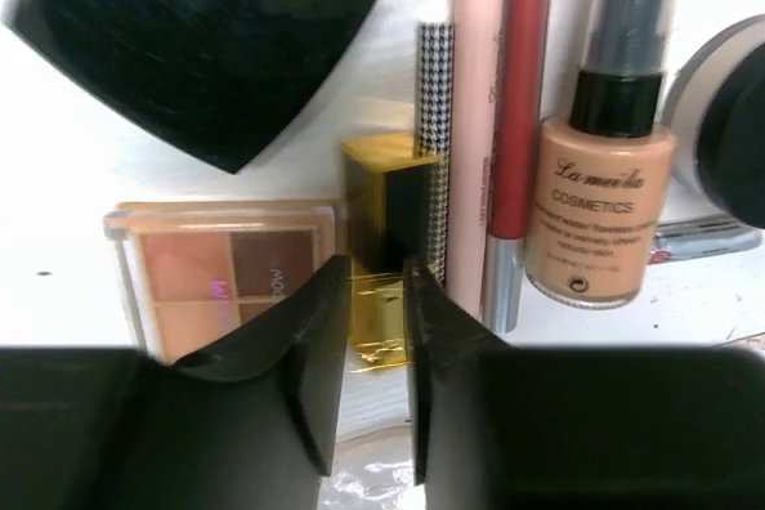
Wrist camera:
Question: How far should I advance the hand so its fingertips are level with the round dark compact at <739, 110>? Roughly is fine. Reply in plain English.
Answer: Approximately 3 centimeters.

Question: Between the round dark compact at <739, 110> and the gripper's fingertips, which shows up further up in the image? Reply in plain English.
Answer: The round dark compact at <739, 110> is further up in the image.

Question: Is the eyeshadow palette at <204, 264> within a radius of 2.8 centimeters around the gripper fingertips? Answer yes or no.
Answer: no

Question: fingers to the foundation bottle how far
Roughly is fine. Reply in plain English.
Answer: roughly 7 centimeters

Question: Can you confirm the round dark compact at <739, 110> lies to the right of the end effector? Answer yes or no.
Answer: yes

